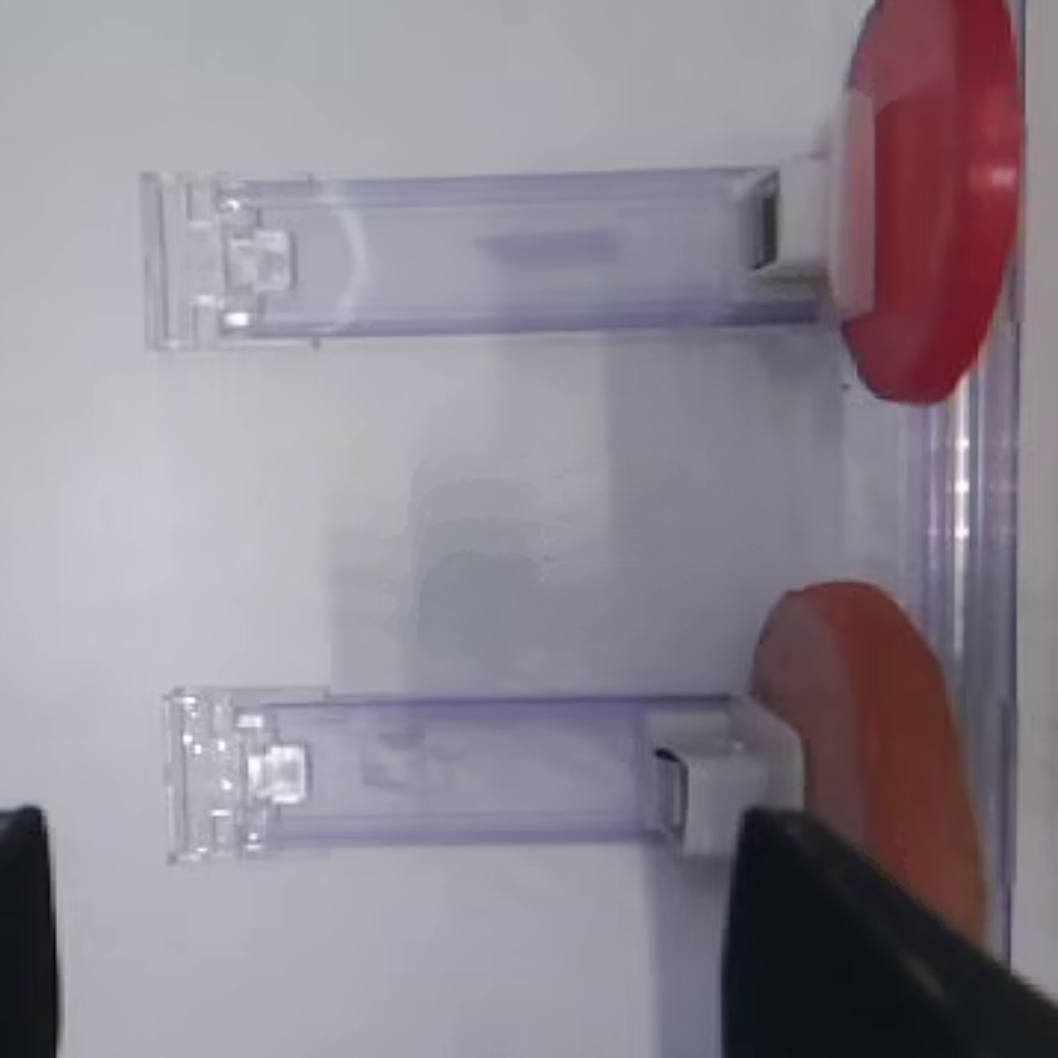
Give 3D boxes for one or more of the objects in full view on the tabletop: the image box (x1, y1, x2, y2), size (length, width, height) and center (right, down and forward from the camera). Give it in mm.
- clear plastic slider: [142, 168, 825, 352]; [144, 36, 24]; [-12, -60, 307] mm

